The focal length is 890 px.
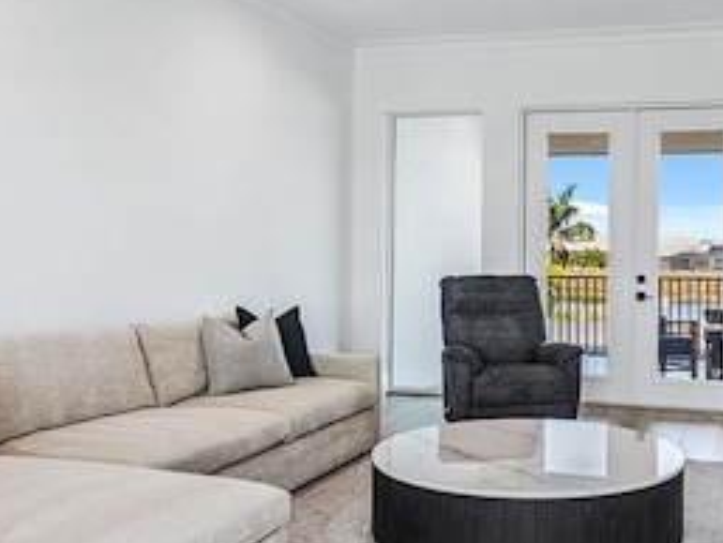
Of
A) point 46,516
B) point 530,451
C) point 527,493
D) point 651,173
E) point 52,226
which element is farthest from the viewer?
point 651,173

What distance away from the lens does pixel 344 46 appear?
666 cm

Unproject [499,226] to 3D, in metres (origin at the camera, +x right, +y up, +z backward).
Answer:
(1.05, 0.34, -6.50)

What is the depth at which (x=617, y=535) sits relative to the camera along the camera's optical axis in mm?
2892

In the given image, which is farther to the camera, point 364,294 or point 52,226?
point 364,294

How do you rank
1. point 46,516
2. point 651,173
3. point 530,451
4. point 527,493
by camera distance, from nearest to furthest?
1. point 46,516
2. point 527,493
3. point 530,451
4. point 651,173

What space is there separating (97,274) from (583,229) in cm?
343

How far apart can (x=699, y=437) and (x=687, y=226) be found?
1.60 m

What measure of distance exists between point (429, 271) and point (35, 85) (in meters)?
3.55

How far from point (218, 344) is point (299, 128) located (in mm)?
2037

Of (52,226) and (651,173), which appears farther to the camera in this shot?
(651,173)

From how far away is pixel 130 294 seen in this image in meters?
4.65

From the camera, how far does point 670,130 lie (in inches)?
236

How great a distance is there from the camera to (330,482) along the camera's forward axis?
14.5 ft

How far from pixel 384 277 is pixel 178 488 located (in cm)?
412

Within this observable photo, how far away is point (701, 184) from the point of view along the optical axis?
595 centimetres

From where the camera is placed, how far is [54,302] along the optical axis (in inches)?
166

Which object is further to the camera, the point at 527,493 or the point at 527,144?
the point at 527,144

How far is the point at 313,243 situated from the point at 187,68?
170 cm

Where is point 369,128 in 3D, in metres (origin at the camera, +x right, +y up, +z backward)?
(0.10, 1.09, -6.82)

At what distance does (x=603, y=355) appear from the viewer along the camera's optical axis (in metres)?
6.31

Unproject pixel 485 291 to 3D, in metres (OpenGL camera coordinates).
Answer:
(0.83, -0.13, -5.74)

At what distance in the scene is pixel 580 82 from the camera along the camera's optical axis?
6.17 m
